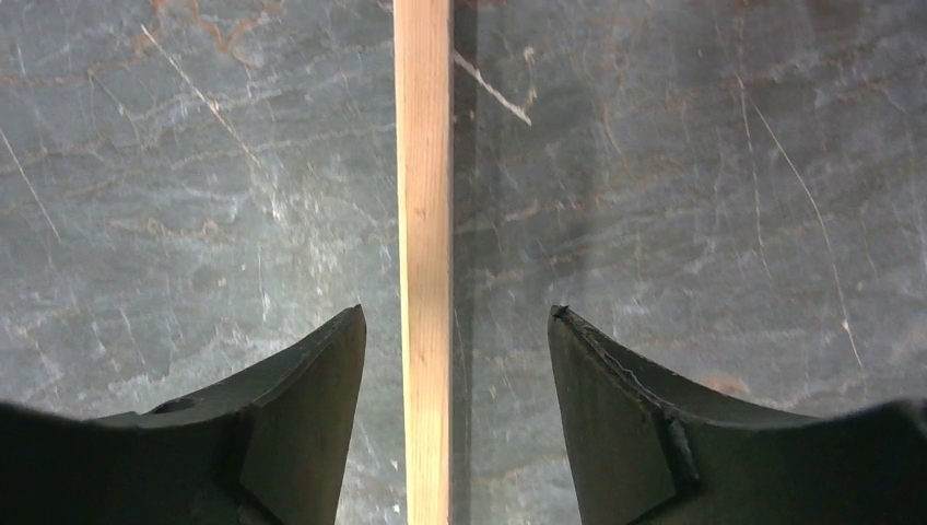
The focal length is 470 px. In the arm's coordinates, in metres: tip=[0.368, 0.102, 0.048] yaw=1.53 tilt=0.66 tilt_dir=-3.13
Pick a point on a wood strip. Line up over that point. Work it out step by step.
Wood strip: pixel (420, 298)
Spot straight below the gripper: (460, 283)
Gap right in the image ~ -0.015 m
Gap up in the image ~ -0.003 m
Image right, in the arm's axes = (cos(yaw), sin(yaw)) = (cos(1.53), sin(1.53)) = (0.041, 0.999)
Image up, in the arm's axes = (-sin(yaw), cos(yaw)) = (-0.999, 0.041)
Move = gap right * image right + gap up * image up = -0.015 * (0.041, 0.999) + (-0.003) * (-0.999, 0.041) = (0.002, -0.015) m
New position = tip + move = (0.368, 0.102) + (0.002, -0.015) = (0.370, 0.087) m
Distance to move = sqrt(0.002**2 + (-0.015)**2) = 0.015 m
Lined up before moving (within 0.02 m)? 0.015 < 0.02, so yes
